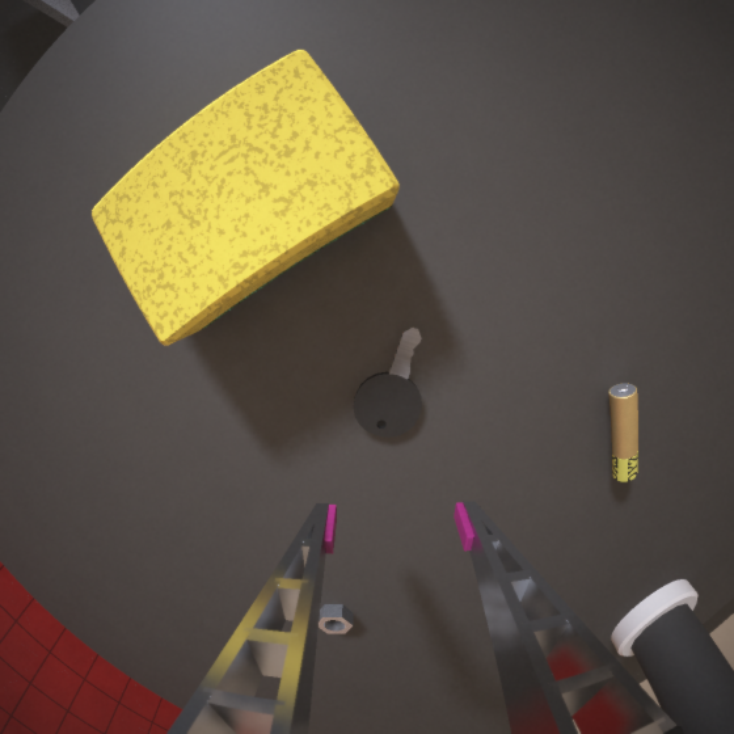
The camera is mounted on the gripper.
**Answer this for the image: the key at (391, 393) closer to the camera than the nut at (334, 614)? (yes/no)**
Yes

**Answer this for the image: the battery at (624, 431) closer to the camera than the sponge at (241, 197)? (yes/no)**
No

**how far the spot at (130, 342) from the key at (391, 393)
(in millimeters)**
Close to 119 mm.

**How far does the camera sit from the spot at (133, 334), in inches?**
It's 5.6 in away.

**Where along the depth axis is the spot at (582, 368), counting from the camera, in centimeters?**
Roughly 14.6 cm.

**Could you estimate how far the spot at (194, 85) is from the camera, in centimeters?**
Roughly 11.1 cm from the viewpoint.

